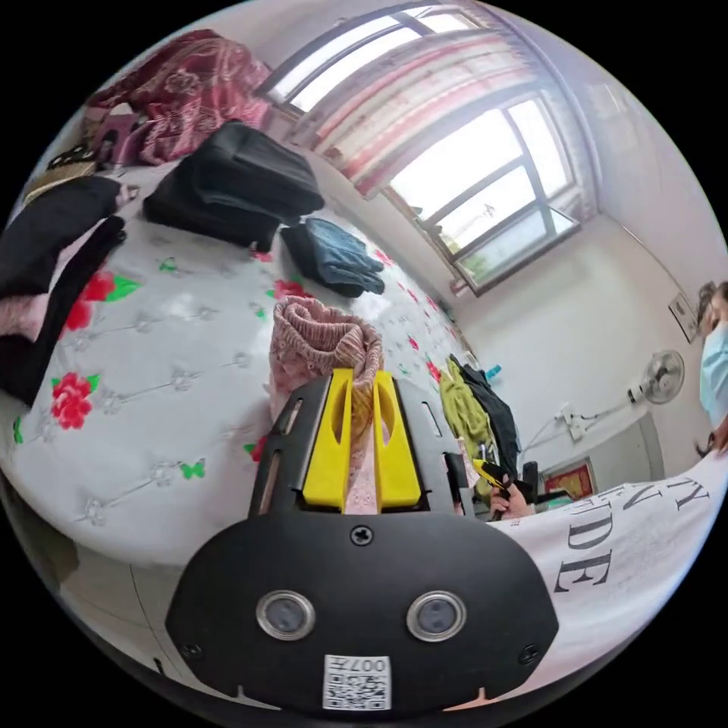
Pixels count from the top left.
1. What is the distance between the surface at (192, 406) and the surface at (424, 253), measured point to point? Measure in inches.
73.5 in.
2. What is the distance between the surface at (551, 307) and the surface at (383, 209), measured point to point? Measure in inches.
67.3 in.
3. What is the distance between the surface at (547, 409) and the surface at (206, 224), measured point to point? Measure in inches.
87.9 in.
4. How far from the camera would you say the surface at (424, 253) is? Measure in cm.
161.4 cm.
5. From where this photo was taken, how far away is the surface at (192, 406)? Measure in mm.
230 mm.
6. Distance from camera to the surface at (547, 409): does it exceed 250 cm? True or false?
False.
